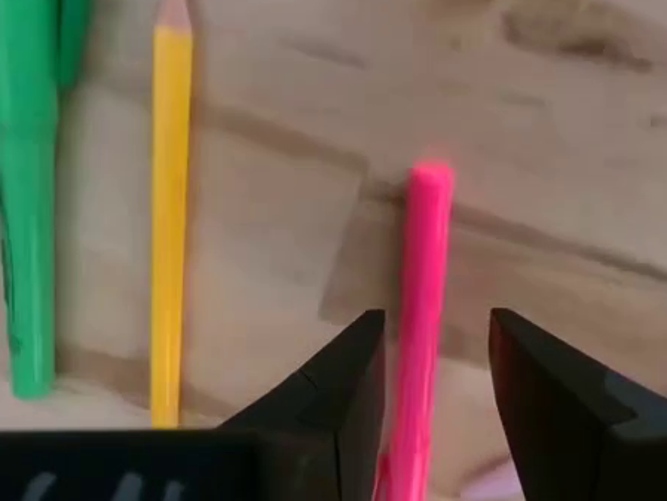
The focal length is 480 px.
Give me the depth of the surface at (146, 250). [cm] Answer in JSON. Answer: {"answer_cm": 12.1}
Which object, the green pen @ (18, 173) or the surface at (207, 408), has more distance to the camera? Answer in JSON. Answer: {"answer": "surface at (207, 408)"}
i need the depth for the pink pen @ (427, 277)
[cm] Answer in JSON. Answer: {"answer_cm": 11.0}
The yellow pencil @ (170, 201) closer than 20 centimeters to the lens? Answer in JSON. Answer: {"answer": true}
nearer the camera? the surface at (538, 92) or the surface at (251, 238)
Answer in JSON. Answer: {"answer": "surface at (538, 92)"}
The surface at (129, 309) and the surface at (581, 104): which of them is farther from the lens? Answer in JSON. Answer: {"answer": "surface at (129, 309)"}
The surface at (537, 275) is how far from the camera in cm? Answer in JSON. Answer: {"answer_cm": 11.1}
